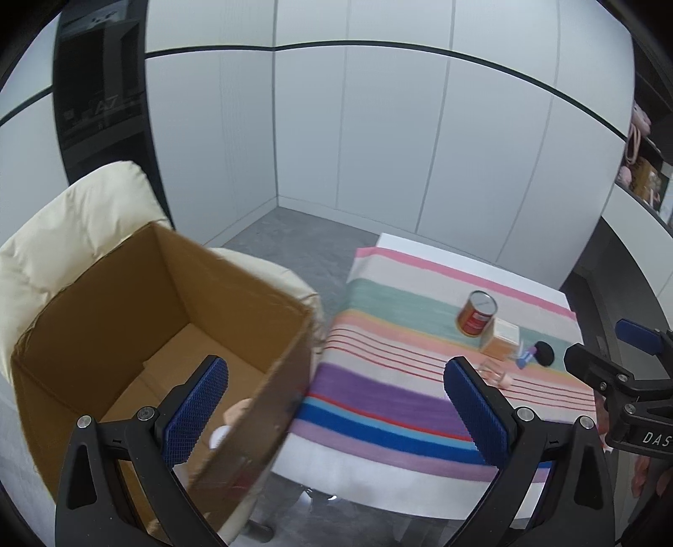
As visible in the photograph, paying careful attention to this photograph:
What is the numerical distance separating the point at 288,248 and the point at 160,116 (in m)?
0.905

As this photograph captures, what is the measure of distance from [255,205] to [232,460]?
4.856 ft

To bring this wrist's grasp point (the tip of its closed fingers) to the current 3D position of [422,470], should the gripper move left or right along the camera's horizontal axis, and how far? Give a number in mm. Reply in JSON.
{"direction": "right", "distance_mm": 109}

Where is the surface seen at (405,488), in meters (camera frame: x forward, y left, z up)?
(0.232, -0.085, -0.246)

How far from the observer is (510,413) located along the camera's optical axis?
0.203 ft

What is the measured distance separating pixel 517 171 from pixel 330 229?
3.423 feet

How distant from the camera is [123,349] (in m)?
0.295

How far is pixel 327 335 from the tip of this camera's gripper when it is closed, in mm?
285

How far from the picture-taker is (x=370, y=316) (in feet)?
1.395

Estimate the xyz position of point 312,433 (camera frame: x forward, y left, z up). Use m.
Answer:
(0.282, 0.028, -0.185)

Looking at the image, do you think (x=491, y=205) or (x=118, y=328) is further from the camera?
(x=491, y=205)

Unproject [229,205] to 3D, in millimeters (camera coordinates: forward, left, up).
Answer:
(1238, 560, 420)

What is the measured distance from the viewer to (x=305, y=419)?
29.4cm

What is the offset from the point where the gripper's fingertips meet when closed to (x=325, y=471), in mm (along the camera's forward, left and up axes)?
(118, 11, -188)

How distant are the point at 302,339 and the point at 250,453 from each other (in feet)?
0.407

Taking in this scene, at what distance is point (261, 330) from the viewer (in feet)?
0.957

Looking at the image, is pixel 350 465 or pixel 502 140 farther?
pixel 502 140

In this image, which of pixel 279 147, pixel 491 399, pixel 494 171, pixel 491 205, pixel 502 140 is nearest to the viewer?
pixel 491 399

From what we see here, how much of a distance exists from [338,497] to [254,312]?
0.798 feet

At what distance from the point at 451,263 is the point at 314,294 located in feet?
1.103

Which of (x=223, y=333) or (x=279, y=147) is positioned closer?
(x=223, y=333)

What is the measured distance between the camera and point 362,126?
3.527 ft

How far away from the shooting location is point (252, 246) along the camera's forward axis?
4.295 feet

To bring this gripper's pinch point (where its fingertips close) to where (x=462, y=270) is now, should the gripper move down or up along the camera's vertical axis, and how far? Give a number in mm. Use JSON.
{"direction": "up", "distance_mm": 66}

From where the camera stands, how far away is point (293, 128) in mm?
1231

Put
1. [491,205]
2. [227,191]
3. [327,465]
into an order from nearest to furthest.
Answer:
[327,465], [491,205], [227,191]

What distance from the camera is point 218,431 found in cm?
27.5
